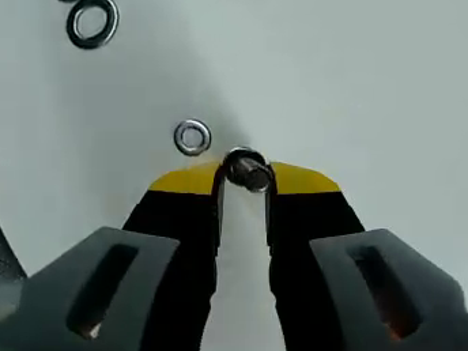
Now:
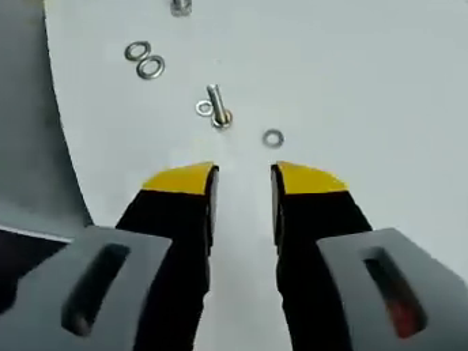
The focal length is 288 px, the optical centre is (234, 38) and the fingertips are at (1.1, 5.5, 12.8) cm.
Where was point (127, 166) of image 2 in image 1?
[51, 213]
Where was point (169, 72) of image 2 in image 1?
[122, 39]
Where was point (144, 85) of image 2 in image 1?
[79, 60]
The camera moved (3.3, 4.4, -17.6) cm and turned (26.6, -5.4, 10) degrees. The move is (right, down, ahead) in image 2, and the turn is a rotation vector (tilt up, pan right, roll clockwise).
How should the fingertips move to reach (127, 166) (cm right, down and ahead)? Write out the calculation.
In image 1: (51, 213)
Lens distortion: too large to triangulate
Depth ≈ 24.0 cm
Right of the camera ≈ -10.1 cm
Down from the camera ≈ 12.2 cm
From the fingertips = (right, down, depth) − fingertips = (-10.1, 12.2, 24.0) − (1.1, 5.5, 12.8) = (-11.2, 6.7, 11.2) cm
Would the fingertips close on that exact spot? no
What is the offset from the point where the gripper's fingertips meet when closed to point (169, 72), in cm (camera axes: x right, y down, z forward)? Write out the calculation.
In image 1: (122, 39)
Lens distortion: small
Without the rotation = (122, 39) rotated by (-26.6, 5.4, -10) degrees = (154, 201)
Disparity in y = 201 − 72 = 129 px
Pixels from centre = 201 − 38 = 163 px
Depth = (focal length × move down − pixels from centre × move ahead) ÷ disparity = (288 × 4.4 − 163 × (-17.6)) ÷ 129 = (1267.2 − (-2868.8)) ÷ 129 = 4136 ÷ 129 = 32.1 cm
Right of the camera ≈ -7.4 cm
Down from the camera ≈ 4.0 cm
From the fingertips = (right, down, depth) − fingertips = (-7.4, 4.0, 32.1) − (1.1, 5.5, 12.8) = (-8.5, -1.5, 19.3) cm
Would the fingertips close on that exact spot? no
